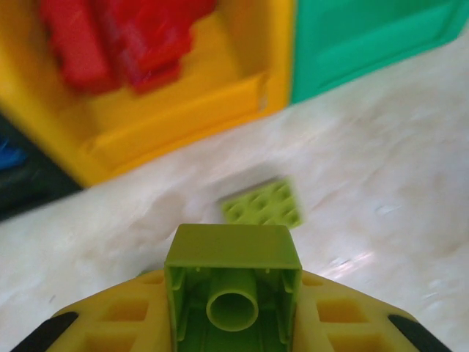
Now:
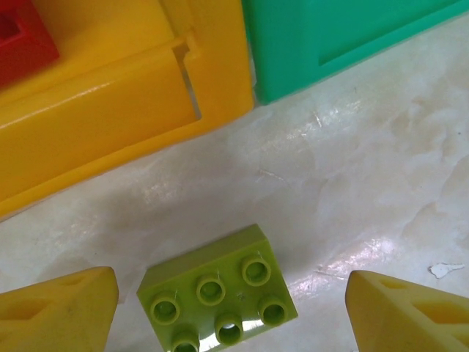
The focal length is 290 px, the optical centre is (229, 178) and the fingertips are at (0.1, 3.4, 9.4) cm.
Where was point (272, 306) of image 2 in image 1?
[290, 216]
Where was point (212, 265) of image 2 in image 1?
[259, 191]
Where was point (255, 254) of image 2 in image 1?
[282, 186]
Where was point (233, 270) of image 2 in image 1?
[270, 194]
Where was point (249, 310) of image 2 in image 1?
[277, 218]
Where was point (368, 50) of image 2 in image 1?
[343, 81]
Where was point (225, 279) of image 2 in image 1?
[265, 199]
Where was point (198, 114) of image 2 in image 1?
[263, 106]
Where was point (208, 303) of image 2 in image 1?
[257, 210]
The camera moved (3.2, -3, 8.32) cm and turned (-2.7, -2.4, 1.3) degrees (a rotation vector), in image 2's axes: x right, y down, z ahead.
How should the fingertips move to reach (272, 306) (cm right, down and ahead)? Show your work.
In image 1: (290, 216)
Lens distortion: small
With the camera's turn undone = (290, 216) rotated by (2.7, 2.4, -1.3) degrees = (303, 201)
Parallax in y = 201 − 306 = -105 px
Pixels from centre = 201 − 178 = 23 px
Depth = (focal length × move down − pixels from centre × move ahead) ÷ parallax = (290 × (-3) − 23 × 8.32) ÷ (-105) = (-870 − 191.36) ÷ (-105) = -1061.36 ÷ (-105) = 10.1 cm
Right of the camera = (x − centre x) × depth ÷ focal length = (272 − 229) × 10.1 ÷ 290 = 1.5 cm
Down from the camera = (y − centre y) × depth ÷ focal length = (306 − 178) × 10.1 ÷ 290 = 4.5 cm
Offset = (right, down, depth) − fingertips = (1.5, 4.5, 10.1) − (0.1, 3.4, 9.4) = (1.4, 1.1, 0.7) cm
If I closed now, would that point be between the fingertips? maybe
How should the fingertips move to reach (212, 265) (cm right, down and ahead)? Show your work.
In image 1: (259, 191)
Lens distortion: small
With the camera's turn undone = (259, 191) rotated by (2.7, 2.4, -1.3) degrees = (271, 177)
Parallax in y = 177 − 265 = -88 px
Pixels from centre = 177 − 178 = -1 px
Depth = (focal length × move down − pixels from centre × move ahead) ÷ parallax = (290 × (-3) − (-1) × 8.32) ÷ (-88) = (-870 − (-8.32)) ÷ (-88) = -861.68 ÷ (-88) = 9.8 cm
Right of the camera = (x − centre x) × depth ÷ focal length = (212 − 229) × 9.8 ÷ 290 = -0.6 cm
Down from the camera = (y − centre y) × depth ÷ focal length = (265 − 178) × 9.8 ÷ 290 = 2.9 cm
Offset = (right, down, depth) − fingertips = (-0.6, 2.9, 9.8) − (0.1, 3.4, 9.4) = (-0.7, -0.5, 0.4) cm
If I closed now, would that point be between the fingertips? maybe
